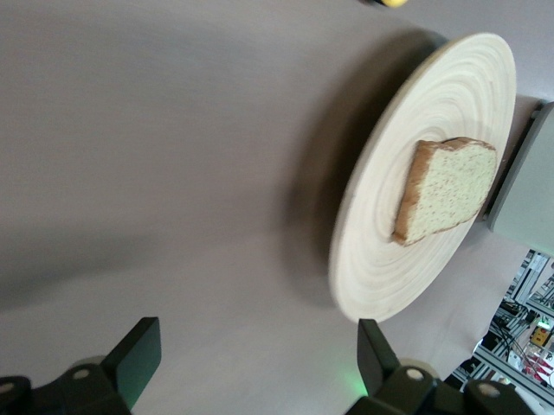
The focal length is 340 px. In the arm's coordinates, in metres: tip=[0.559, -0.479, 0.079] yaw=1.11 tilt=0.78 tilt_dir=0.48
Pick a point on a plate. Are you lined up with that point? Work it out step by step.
Plate: pixel (433, 105)
Going straight down, the gripper lands at: (181, 255)
Offset right in the image ≈ 0.249 m
Offset up in the image ≈ 0.065 m
Image right, in the arm's axes = (cos(yaw), sin(yaw)) = (cos(1.11), sin(1.11)) = (0.445, 0.896)
Image up, in the arm's axes = (-sin(yaw), cos(yaw)) = (-0.896, 0.445)
Move = offset right * image right + offset up * image up = 0.249 * (0.445, 0.896) + 0.065 * (-0.896, 0.445) = (0.053, 0.252) m
Goal = tip + move = (0.559, -0.479) + (0.053, 0.252) = (0.612, -0.227) m
Distance to move = sqrt(0.053^2 + 0.252^2) = 0.258 m
Lined up (within 0.02 m)? 0.258 >= 0.02, so no
